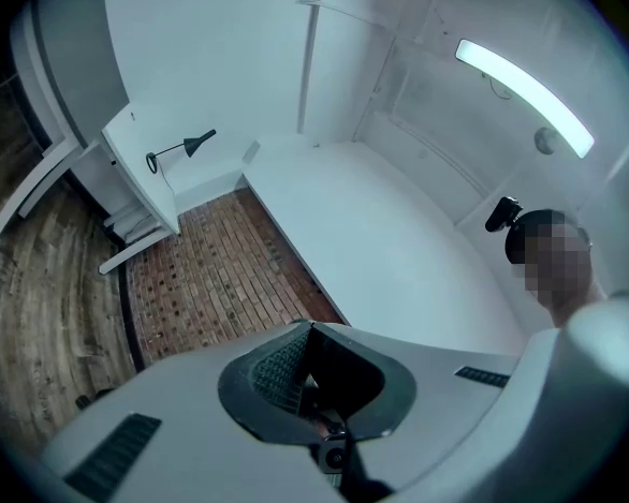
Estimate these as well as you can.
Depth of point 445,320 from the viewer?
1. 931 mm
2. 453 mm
1
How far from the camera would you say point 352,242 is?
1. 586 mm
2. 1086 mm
2
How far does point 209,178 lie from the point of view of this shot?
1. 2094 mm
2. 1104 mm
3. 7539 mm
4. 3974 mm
2
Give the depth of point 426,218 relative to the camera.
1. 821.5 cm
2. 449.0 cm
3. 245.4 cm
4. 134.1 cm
4
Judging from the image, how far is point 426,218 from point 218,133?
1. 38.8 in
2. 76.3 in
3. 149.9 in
2
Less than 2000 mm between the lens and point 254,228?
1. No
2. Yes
2
